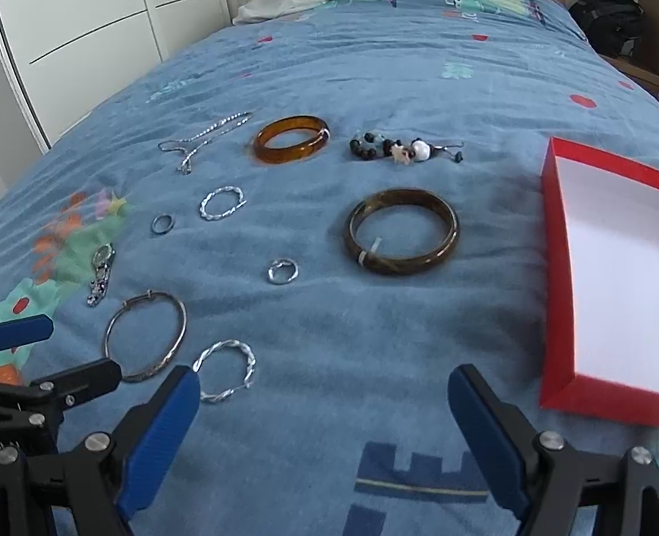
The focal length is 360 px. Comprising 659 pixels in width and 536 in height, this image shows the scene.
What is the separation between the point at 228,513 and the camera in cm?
13.0

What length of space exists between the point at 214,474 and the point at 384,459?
0.081 m

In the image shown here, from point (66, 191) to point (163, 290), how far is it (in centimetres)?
29.6

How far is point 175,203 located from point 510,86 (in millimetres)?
453

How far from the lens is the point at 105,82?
101.9 centimetres

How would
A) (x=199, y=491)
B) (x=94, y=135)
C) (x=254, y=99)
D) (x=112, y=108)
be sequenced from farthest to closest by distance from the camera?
(x=112, y=108) > (x=94, y=135) > (x=254, y=99) > (x=199, y=491)

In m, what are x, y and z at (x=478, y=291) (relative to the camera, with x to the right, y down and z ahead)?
(0.083, 0.013, 0.186)

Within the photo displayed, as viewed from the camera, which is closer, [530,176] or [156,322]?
[156,322]

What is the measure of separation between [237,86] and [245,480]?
1.734ft

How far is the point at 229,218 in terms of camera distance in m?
0.268

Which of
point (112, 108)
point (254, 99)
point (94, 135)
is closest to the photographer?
point (254, 99)

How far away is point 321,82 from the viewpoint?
17.55 inches

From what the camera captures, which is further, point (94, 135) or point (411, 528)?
point (94, 135)

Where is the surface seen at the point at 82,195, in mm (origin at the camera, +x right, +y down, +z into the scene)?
(-302, -90, 351)

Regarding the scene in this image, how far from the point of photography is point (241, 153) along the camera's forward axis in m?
0.336

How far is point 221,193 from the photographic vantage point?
295 millimetres

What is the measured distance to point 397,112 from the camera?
34.8cm

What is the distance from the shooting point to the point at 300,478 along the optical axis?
0.139 m

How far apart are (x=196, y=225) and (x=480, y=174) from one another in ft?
0.752

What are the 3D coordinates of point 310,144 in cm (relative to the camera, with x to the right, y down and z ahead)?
(-1.7, -11.3, 30.9)

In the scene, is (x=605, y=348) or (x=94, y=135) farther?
(x=94, y=135)

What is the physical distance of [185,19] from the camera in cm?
132.0

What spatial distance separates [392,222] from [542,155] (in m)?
0.176
